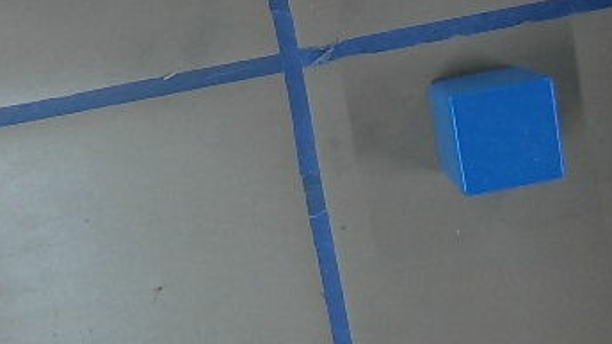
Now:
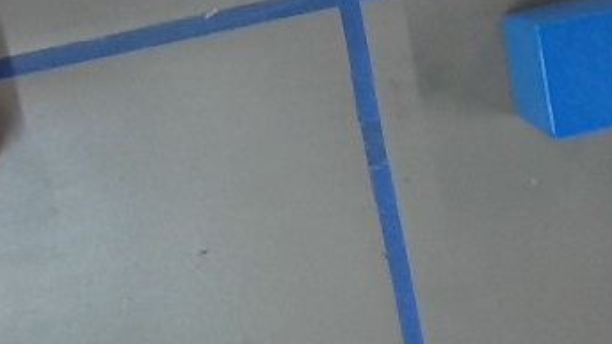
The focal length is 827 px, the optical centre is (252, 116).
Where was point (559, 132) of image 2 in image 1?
[471, 190]
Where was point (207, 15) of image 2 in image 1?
[166, 77]
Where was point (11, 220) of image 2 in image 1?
out of view
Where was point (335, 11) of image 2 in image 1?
[280, 76]
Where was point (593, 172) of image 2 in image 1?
[511, 224]
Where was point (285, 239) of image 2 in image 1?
[234, 279]
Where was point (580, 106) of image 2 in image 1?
[489, 169]
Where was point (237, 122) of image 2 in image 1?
[192, 173]
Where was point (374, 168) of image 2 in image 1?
[314, 217]
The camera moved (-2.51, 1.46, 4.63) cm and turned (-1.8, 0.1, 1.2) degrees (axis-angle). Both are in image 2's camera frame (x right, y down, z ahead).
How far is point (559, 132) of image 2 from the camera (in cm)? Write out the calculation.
In image 1: (471, 190)
Lens distortion: small
Corrected for the turn = (471, 190) rotated by (1.8, -0.1, -1.2) degrees = (470, 159)
Shift in x = 470 - 559 = -89 px
Pixels from centre = 470 - 252 = 218 px
Depth = (focal length × move right - pixels from centre × move ahead) / shift = (827 × (-2.51) - 218 × 4.63) / (-89) = (-2075.77 - 1009.34) / (-89) = -3085.11 / (-89) = 34.7 cm
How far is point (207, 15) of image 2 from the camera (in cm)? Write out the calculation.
In image 1: (166, 77)
Lens distortion: small
Corrected for the turn = (166, 77) rotated by (1.8, -0.1, -1.2) degrees = (163, 53)
Shift in x = 163 - 207 = -44 px
Pixels from centre = 163 - 252 = -89 px
Depth = (focal length × move right - pixels from centre × move ahead) / shift = (827 × (-2.51) - (-89) × 4.63) / (-44) = (-2075.77 - (-412.07)) / (-44) = -1663.7 / (-44) = 37.8 cm
